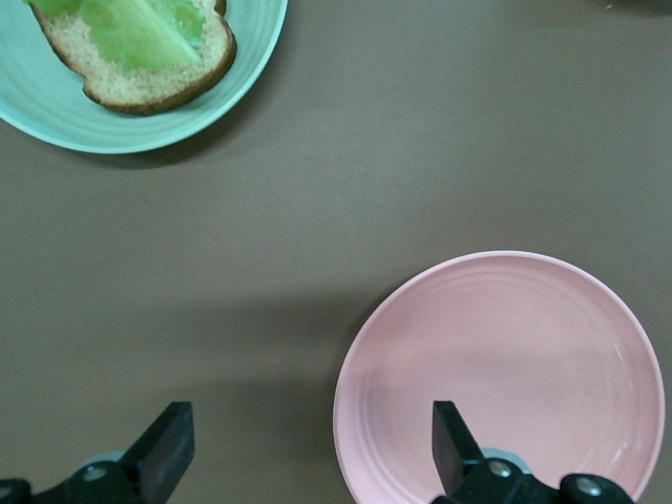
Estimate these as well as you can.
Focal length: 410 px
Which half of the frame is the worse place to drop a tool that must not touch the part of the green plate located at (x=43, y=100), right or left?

left

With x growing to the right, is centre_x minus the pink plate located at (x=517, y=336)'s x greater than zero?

no

